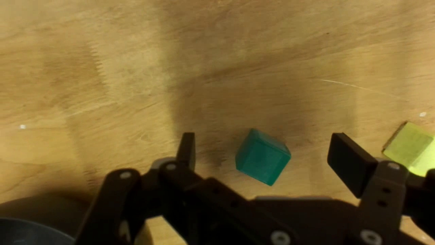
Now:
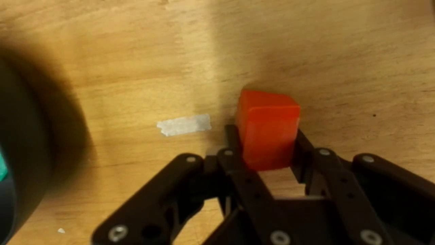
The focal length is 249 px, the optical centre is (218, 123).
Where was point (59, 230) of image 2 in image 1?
out of view
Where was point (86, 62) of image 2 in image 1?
hidden
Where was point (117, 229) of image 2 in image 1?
on the gripper
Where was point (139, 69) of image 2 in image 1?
hidden
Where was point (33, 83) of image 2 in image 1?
hidden
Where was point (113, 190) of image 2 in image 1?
out of view
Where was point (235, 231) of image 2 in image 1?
on the gripper
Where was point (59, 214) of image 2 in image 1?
out of view
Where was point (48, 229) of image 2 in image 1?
out of view
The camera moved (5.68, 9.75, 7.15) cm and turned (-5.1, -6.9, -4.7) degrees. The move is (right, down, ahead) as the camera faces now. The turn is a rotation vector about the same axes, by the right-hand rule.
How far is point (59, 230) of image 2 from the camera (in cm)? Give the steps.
Match in image 1: out of view, so can't triangulate
Depth ≈ 25.3 cm
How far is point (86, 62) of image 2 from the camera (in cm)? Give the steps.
Match in image 1: hidden, so can't triangulate
Depth ≈ 18.3 cm
